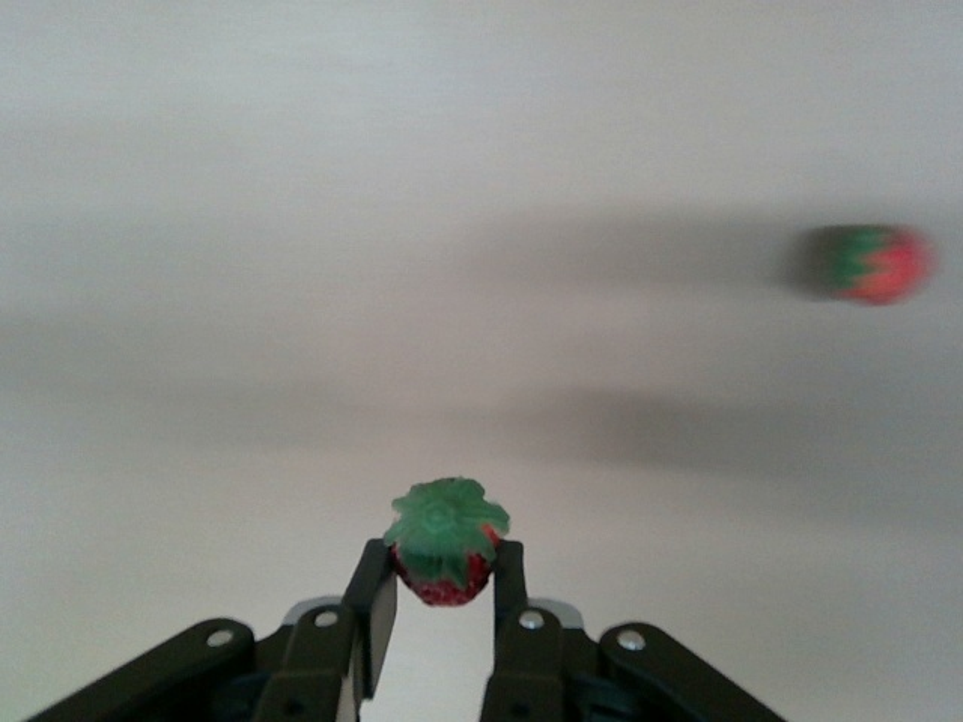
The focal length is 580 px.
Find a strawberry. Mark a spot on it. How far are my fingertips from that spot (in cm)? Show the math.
Where the fingertips would meet: at (446, 575), depth ≈ 16.4 cm
Strawberry: at (446, 533), depth ≈ 14.7 cm
Ahead = object depth − fingertip depth = 14.7 − 16.4 = -1.7 cm
Right of the fingertips ≈ 0.1 cm
Down from the fingertips ≈ -1.7 cm
Straight-line distance = √(ahead² + right² + down²) = √((-1.7)² + 0.1² + (-1.7)²) = 2.4 cm
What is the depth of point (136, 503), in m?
0.345
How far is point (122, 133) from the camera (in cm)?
26.7
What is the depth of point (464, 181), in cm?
25.6
